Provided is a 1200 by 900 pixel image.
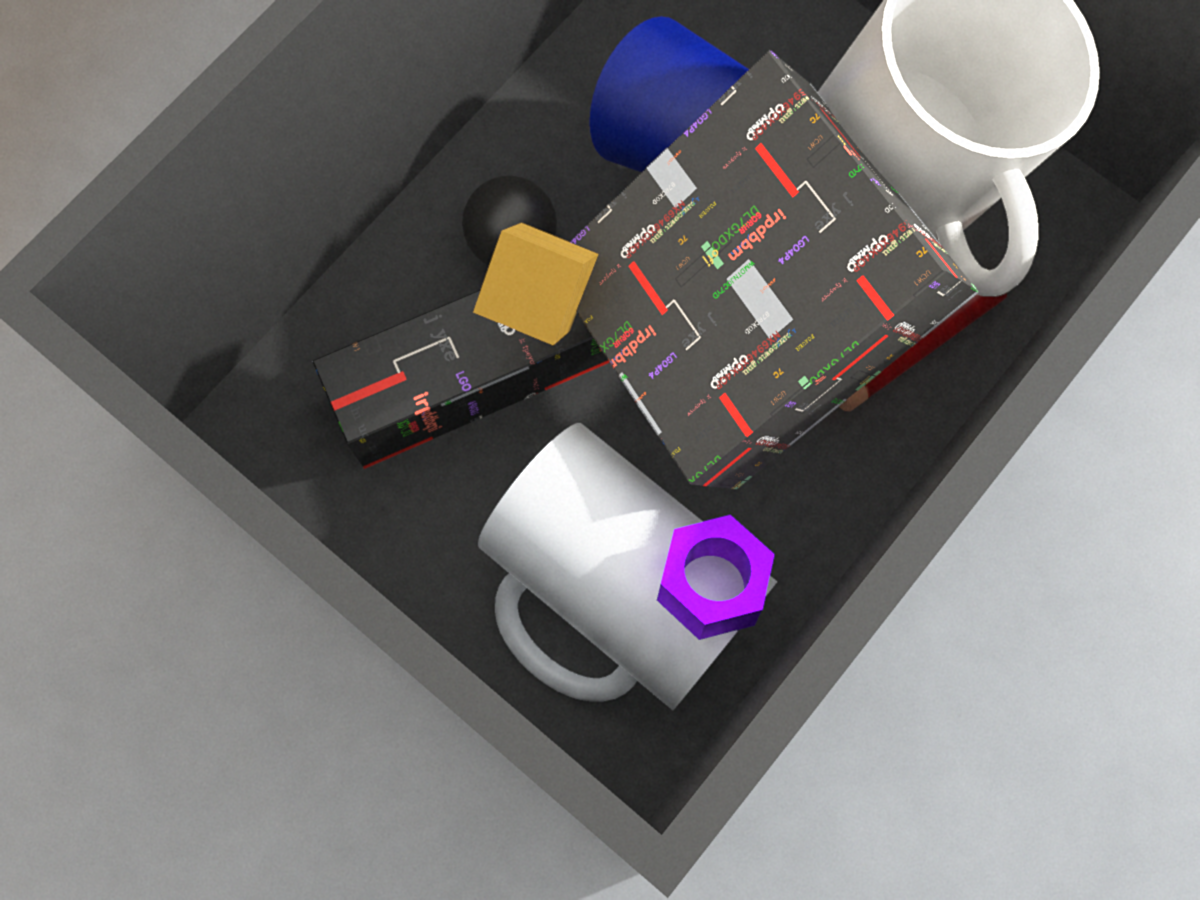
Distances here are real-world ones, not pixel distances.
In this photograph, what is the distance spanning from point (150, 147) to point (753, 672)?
1.061 ft

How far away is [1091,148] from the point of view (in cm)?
63.6

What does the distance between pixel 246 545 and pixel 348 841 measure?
13.7 centimetres

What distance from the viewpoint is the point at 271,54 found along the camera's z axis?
0.477 metres

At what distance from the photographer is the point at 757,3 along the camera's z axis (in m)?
0.670

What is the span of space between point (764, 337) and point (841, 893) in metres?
0.244

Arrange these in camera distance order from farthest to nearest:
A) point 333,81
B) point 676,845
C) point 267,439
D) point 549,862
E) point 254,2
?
point 254,2 → point 267,439 → point 549,862 → point 333,81 → point 676,845

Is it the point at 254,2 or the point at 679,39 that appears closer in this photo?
the point at 679,39

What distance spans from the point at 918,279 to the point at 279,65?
24.0 cm

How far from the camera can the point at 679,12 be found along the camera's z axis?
66.9cm

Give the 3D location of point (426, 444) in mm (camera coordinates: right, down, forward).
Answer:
(-79, -2, 612)

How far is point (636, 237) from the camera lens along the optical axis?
1.704 feet

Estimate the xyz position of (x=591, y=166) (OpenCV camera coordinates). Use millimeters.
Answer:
(-4, -136, 647)

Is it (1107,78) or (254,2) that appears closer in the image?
(1107,78)

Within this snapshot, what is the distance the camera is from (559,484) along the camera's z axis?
528 mm

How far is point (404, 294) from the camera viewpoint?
63.0cm

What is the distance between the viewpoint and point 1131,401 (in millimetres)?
621

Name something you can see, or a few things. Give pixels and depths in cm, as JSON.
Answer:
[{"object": "nut", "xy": [728, 548], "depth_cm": 51.1}, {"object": "cube", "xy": [535, 283], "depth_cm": 50.1}]
